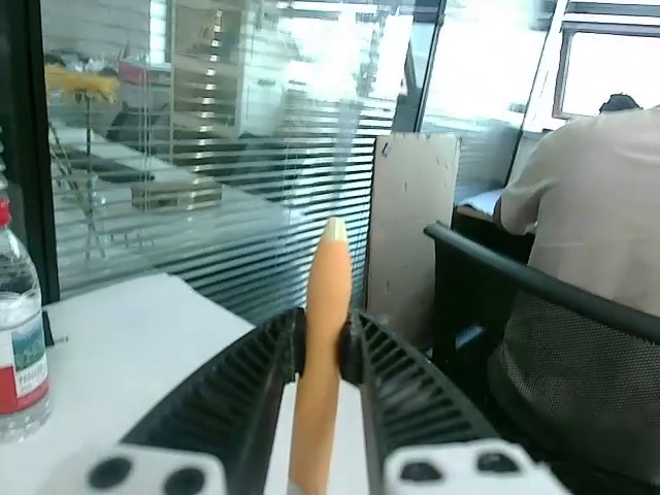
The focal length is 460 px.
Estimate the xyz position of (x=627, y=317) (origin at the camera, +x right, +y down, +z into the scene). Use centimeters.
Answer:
(31.5, 7.6, 51.3)

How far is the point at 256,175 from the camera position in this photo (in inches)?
37.05

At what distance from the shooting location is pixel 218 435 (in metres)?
0.09

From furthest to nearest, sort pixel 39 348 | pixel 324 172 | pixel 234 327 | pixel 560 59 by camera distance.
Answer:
pixel 560 59, pixel 324 172, pixel 234 327, pixel 39 348

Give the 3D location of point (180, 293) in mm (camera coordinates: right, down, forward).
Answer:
(-242, 69, 706)

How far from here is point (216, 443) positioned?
0.08 meters

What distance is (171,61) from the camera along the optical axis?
2.384 ft

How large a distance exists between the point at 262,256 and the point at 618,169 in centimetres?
68.3

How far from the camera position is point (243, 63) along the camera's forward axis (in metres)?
0.83

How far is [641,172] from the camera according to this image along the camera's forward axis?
25.73 inches

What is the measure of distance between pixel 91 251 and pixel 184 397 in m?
0.70

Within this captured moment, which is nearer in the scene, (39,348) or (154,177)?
(39,348)

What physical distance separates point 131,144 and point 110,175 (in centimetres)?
5.7

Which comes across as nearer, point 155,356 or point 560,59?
point 155,356

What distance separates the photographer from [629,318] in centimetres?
51.2

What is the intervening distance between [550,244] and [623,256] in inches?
4.18

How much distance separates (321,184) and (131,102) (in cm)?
50.0

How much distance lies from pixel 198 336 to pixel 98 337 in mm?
118

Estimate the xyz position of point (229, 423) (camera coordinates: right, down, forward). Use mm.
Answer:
(-21, 33, 89)

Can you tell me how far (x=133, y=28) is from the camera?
66.5 cm

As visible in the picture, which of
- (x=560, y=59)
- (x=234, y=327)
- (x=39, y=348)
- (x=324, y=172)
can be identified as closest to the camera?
(x=39, y=348)

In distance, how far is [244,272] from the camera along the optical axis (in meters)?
0.99

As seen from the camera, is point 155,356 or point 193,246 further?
point 193,246
